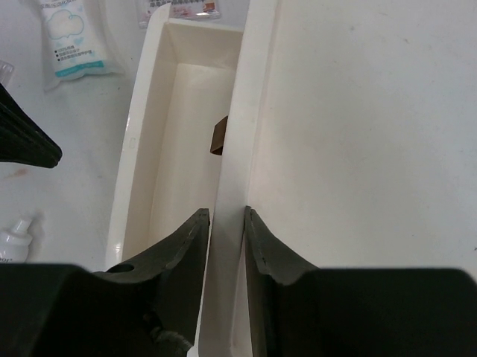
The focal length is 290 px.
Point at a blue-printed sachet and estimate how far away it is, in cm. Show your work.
Position in the image: (71, 44)
Edge pixels: (42, 45), (112, 38)
Size in pixels = sqrt((112 - 42)**2 + (45 - 38)**2) = 70 px
True size ~ 9.7 cm
Distance = focal length * true size / size in pixels = 290 * 9.7 / 70 = 40.2 cm
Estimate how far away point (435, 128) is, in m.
0.17
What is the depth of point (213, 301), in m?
0.14
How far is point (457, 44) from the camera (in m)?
0.18
